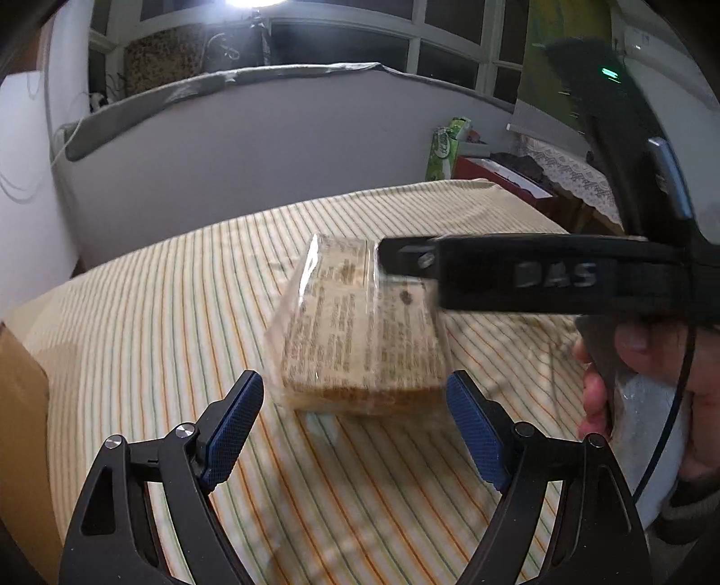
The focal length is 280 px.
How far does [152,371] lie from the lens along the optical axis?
5.32 inches

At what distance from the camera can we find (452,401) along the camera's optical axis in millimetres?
101

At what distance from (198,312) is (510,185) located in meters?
0.772

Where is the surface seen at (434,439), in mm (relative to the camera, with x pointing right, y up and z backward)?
(41, -71, -123)

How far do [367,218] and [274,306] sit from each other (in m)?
0.143

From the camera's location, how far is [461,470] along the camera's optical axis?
11.1cm

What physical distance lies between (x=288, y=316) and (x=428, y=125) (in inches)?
34.28

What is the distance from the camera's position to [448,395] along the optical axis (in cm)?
10.5

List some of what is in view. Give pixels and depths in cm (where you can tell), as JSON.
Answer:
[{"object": "striped tablecloth", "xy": [158, 315], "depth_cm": 16.7}, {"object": "box", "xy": [23, 405]}]

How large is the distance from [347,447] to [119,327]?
0.610 ft

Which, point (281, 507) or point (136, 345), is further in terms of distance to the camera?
point (136, 345)

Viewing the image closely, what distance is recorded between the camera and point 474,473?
0.109 m

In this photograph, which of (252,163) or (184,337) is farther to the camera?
(252,163)

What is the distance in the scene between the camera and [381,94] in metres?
0.603

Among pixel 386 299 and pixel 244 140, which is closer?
pixel 386 299

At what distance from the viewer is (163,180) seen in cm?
48.7

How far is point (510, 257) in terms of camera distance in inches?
2.56

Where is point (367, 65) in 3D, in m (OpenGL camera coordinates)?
(0.033, 0.610, -0.529)
